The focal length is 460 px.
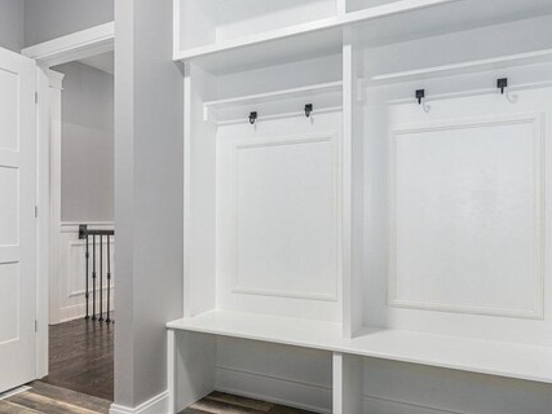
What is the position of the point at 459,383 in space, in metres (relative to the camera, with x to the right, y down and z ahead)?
(0.87, 0.85, 2.31)

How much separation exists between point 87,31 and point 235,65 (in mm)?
967

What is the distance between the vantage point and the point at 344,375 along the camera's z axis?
2.12 m

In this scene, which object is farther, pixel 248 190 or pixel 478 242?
pixel 248 190

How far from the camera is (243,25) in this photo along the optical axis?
9.19ft

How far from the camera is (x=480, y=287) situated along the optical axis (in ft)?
7.53

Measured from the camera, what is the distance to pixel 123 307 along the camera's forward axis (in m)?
2.27

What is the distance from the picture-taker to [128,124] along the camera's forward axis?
2.27m

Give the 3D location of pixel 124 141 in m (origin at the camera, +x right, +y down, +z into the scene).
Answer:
(-0.78, -0.34, 2.28)

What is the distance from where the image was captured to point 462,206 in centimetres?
234

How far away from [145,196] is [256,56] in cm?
103

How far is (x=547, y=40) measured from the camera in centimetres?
220

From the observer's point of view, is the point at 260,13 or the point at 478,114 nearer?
the point at 478,114

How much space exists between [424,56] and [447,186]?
67 centimetres

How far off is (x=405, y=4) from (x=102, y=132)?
4175mm

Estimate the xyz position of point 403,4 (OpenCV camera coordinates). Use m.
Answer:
(0.56, -0.90, 2.09)

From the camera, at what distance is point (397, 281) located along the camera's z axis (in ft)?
8.02

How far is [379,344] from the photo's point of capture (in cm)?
215

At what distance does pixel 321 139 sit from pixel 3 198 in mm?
1960

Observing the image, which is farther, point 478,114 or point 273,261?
point 273,261

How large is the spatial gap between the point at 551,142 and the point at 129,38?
2.05 meters
